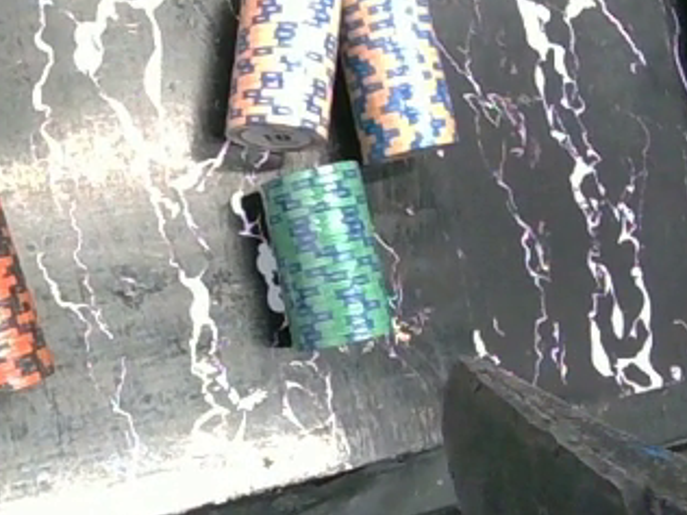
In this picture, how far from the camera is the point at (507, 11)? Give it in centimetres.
Around 46.0 cm
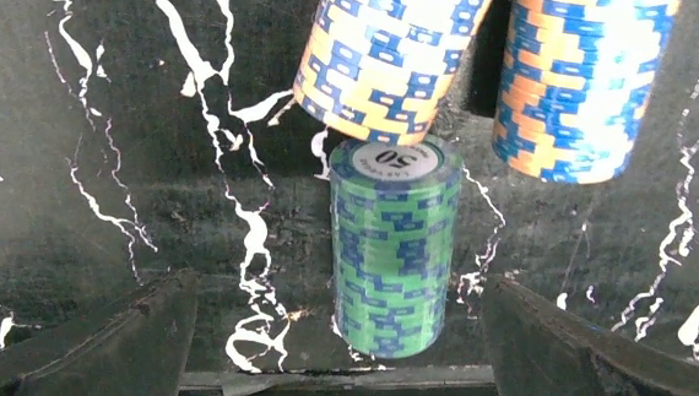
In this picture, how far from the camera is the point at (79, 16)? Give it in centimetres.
Around 15.3 cm
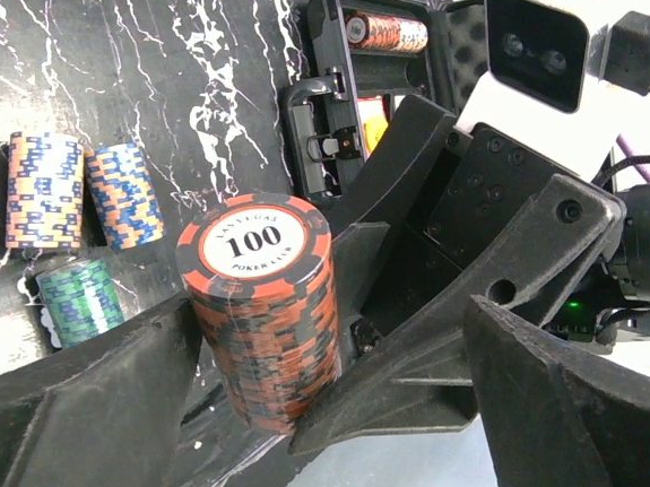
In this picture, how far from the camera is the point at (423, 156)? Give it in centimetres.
Around 18.6 cm
